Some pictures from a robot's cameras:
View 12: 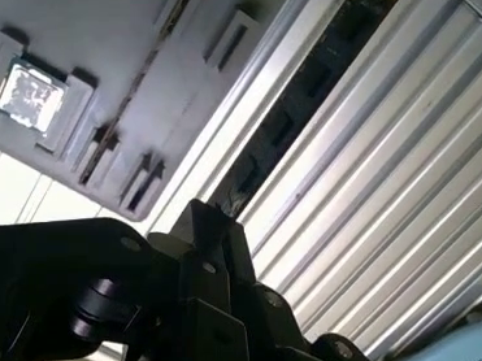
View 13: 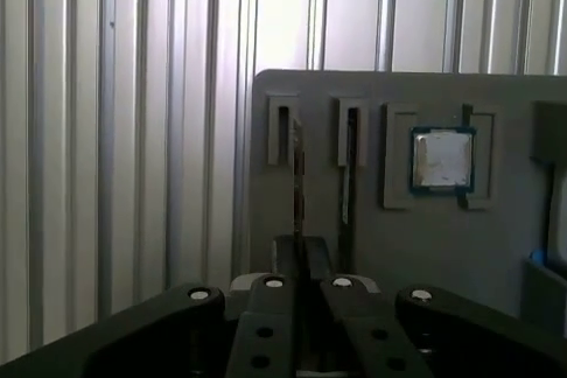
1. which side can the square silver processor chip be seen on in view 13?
right
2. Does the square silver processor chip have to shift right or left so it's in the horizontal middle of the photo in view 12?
right
